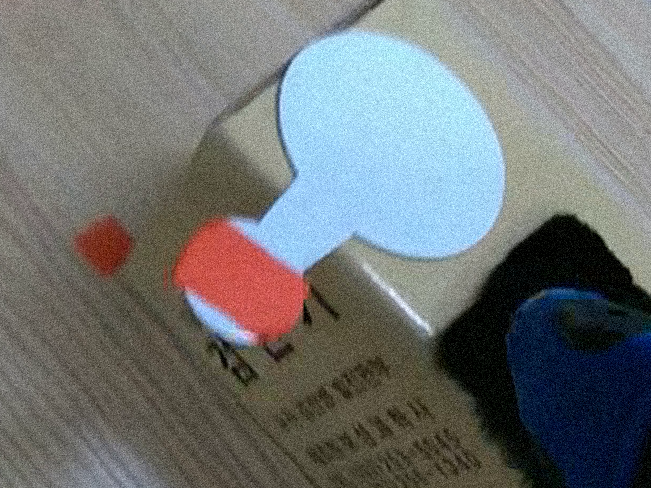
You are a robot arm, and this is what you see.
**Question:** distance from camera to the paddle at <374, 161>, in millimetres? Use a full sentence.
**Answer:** From where the picture was taken, the paddle at <374, 161> is about 226 mm away.

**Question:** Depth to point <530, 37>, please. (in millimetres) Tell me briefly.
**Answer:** The picture puts point <530, 37> at a depth of 463 mm.

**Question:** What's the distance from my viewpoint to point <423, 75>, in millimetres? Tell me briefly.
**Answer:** Point <423, 75> sits 245 mm from the camera.

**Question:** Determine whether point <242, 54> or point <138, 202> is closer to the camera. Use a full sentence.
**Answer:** Comparing point <242, 54> and point <138, 202>, the smaller distance from the camera belongs to point <138, 202>.

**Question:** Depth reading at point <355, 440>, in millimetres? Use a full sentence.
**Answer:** From the viewpoint of this photo, point <355, 440> is 259 mm away.

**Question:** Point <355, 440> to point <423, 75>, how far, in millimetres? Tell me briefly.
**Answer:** Point <355, 440> and point <423, 75> sit about 112 mm from each other.

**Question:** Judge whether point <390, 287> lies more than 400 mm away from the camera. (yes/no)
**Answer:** no

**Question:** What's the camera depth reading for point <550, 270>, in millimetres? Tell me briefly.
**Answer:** Point <550, 270> has a depth from the camera of 235 mm.

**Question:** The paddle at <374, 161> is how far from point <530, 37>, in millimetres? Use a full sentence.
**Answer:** Point <530, 37> and the paddle at <374, 161> sit about 271 mm from each other.

